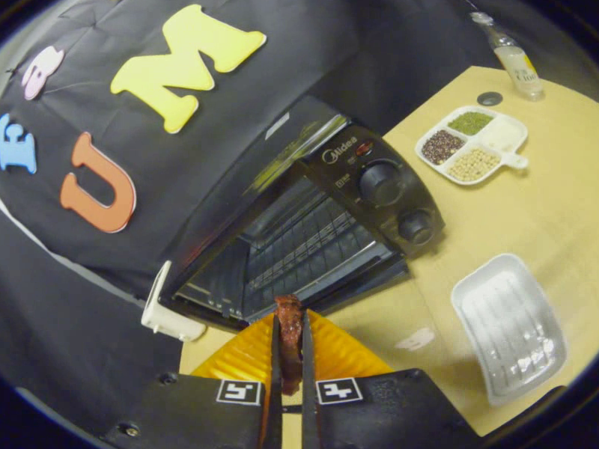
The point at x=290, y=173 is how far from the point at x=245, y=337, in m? roughly 0.133 m
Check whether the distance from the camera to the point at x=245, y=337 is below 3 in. No
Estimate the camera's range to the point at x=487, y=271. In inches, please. 6.5 in.
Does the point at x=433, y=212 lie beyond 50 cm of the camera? No
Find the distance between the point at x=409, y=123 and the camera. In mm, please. The depth is 446 mm.
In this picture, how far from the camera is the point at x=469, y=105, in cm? Roughly 31.4 cm from the viewpoint.
